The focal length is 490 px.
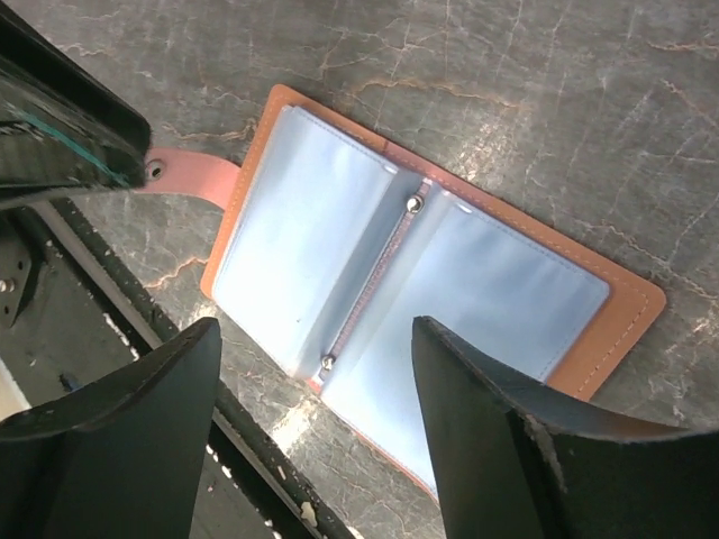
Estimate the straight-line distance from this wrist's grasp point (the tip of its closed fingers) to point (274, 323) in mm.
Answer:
61

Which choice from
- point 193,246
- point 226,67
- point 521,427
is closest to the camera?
point 521,427

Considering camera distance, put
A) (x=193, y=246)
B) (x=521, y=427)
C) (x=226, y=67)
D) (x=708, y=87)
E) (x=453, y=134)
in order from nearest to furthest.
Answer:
(x=521, y=427), (x=708, y=87), (x=453, y=134), (x=226, y=67), (x=193, y=246)

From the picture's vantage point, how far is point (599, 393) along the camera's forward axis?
0.513ft

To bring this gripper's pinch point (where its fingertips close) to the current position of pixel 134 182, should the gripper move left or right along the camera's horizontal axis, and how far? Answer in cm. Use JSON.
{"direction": "left", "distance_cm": 6.0}

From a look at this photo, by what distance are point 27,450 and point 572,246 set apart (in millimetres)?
149

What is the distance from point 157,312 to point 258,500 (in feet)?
0.371

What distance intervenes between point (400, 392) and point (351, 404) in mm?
22

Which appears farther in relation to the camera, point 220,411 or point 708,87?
point 220,411

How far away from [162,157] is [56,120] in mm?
64

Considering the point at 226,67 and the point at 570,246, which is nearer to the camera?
the point at 570,246

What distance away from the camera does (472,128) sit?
168 millimetres

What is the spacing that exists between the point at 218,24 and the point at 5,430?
20.7 centimetres

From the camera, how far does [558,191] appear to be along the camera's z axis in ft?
0.515

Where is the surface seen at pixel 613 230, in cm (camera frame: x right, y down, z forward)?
(7.6, -1.2, 15.1)

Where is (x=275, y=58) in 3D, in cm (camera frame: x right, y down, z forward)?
(-3.6, -8.9, 20.3)

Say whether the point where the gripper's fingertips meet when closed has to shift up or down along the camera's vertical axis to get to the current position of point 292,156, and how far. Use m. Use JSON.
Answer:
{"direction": "up", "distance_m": 0.062}

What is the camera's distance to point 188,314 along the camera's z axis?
243 mm

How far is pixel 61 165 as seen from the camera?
0.141m

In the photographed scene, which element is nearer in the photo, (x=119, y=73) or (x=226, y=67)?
(x=226, y=67)

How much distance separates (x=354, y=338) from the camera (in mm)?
186

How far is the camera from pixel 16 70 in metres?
0.126

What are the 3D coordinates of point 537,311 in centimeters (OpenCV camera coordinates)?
(5.4, 1.3, 15.4)

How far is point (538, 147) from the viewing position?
0.159 meters

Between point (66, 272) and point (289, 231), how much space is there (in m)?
0.184

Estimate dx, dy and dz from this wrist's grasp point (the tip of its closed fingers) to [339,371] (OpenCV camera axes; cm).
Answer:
(0.6, 2.2, 4.0)

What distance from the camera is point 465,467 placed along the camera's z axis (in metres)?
0.099
